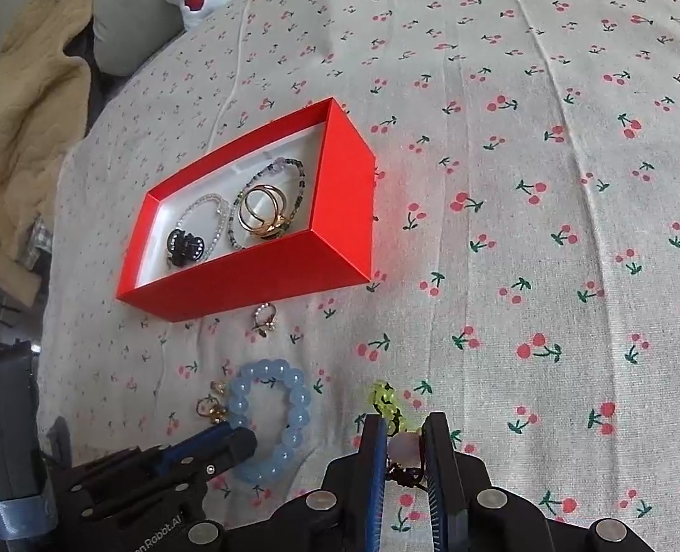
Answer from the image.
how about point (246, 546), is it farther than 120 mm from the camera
No

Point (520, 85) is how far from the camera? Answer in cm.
20.3 cm

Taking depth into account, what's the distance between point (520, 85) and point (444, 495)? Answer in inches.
9.1 in

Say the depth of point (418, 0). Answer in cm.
29.0 cm

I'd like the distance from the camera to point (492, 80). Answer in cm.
21.4 cm

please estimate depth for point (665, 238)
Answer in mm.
131 mm

